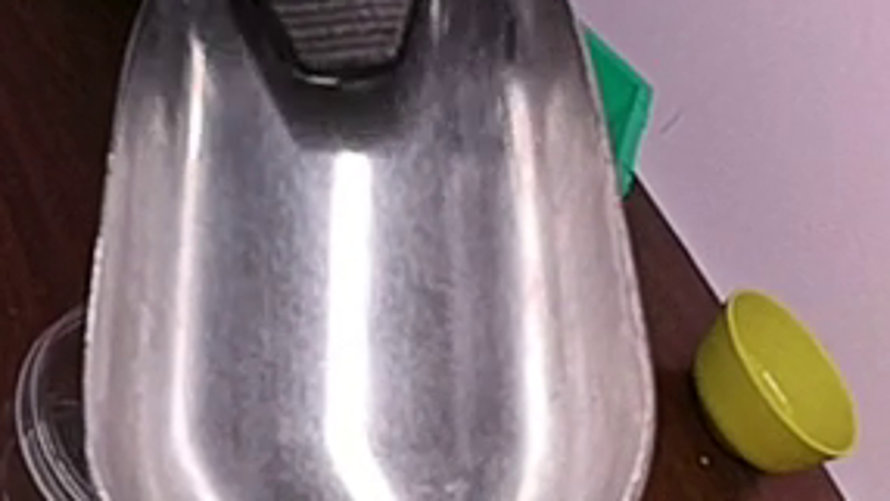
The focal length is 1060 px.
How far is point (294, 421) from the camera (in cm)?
12.3
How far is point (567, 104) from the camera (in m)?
0.140
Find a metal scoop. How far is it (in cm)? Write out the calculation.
Pixel: (374, 378)
Opposite edges: (92, 455), (651, 385)
Size in pixels = √((651 - 92)² + (455 - 385)²) = 563 px
Actual size ≈ 6.2 cm
Depth = focal length × actual size / size in pixels = 1060 × 6.2 / 563 = 11.7 cm
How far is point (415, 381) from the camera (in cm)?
12.6
